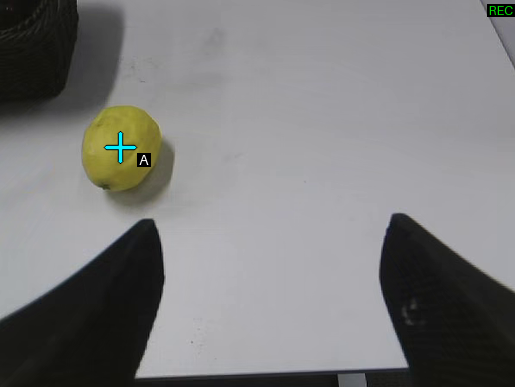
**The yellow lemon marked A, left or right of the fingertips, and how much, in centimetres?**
12.8 cm left

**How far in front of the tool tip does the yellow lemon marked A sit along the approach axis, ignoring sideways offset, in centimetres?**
24.5 cm

